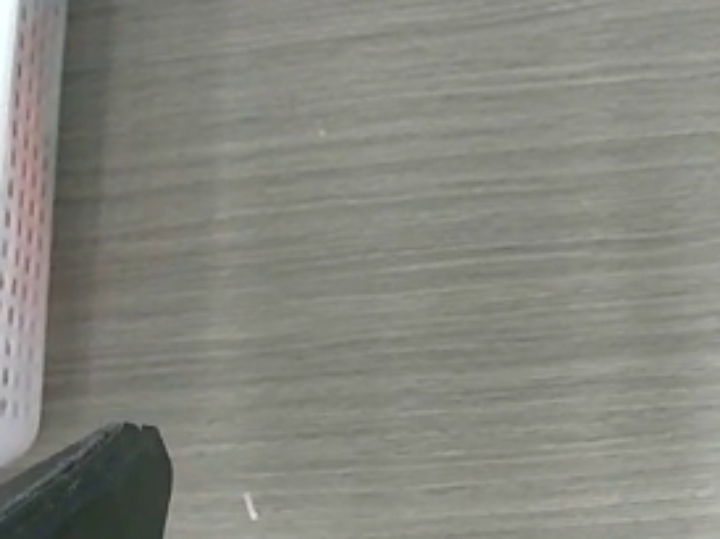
Q1. What depth does the camera see pixel 582,529 at in cm? Leave out the unit.
A1. 36.2

Q2. Taking 20 centimetres as the threshold, is pixel 295,187 beyond it from the camera? (yes/no)
A2. yes

Q3. If I'm looking through this camera, how far away is pixel 424,351 in cm? Leave out the unit.
A3. 38.8

Q4. Less than 20 centimetres from the camera: is that where pixel 505,195 is? (yes/no)
A4. no

Q5. Compute the depth of pixel 681,345 in camera coordinates. (in cm) Leave out the unit.
A5. 36.6

